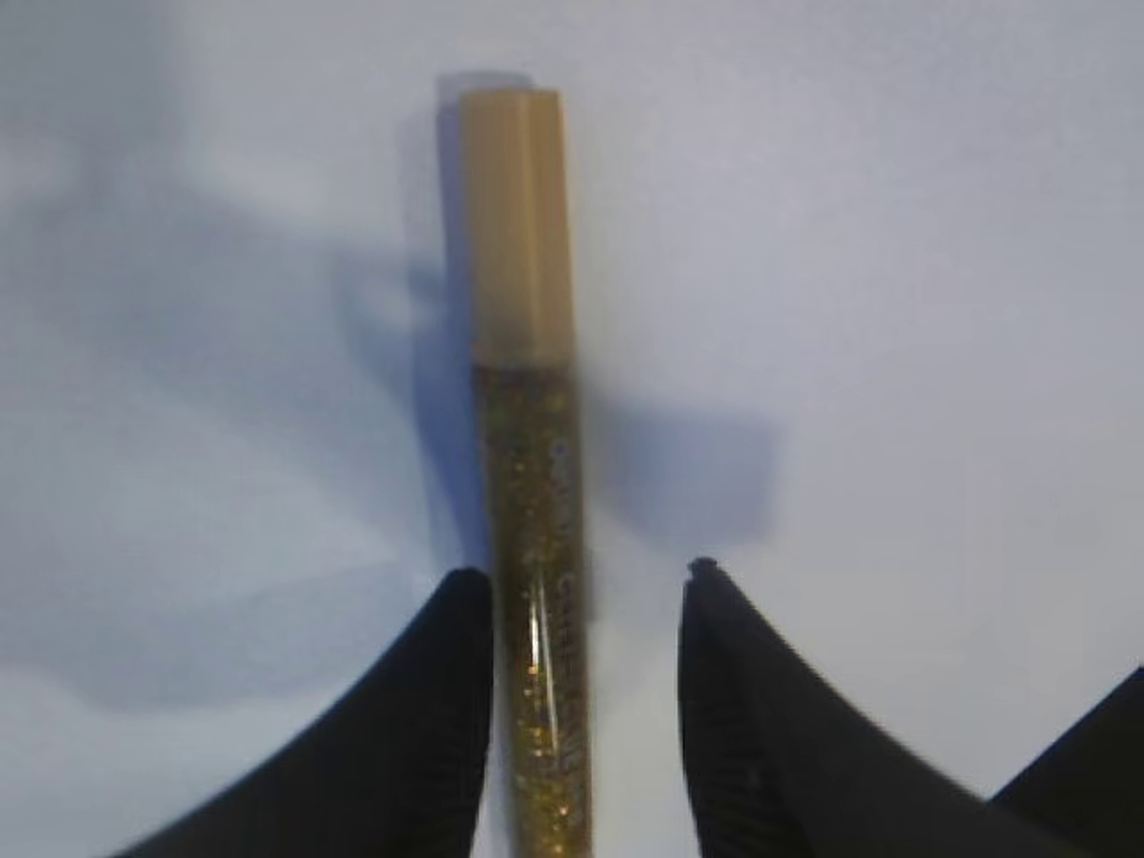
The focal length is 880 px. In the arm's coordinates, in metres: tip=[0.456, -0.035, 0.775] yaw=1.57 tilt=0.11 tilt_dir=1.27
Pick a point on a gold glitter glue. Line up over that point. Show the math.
Gold glitter glue: pixel (531, 537)
Spot straight below the gripper: (585, 608)
Gap right in the picture ≈ -0.008 m
Gap up in the picture ≈ 0.013 m
Picture right, in the arm's axes = (cos(yaw), sin(yaw)) = (cos(1.57), sin(1.57)) = (0.001, 1.000)
Picture up, in the arm's axes = (-sin(yaw), cos(yaw)) = (-1.000, 0.001)
Move = gap right × picture right + gap up × picture up = -0.008 × (0.001, 1.000) + 0.013 × (-1.000, 0.001) = (-0.013, -0.008) m
Target = tip + move = (0.456, -0.035) + (-0.013, -0.008) = (0.443, -0.043) m
Distance to move = √((-0.013)² + (-0.008)²) = 0.015 m
Lined up before moving (within 0.02 m)? 0.015 < 0.02, so yes
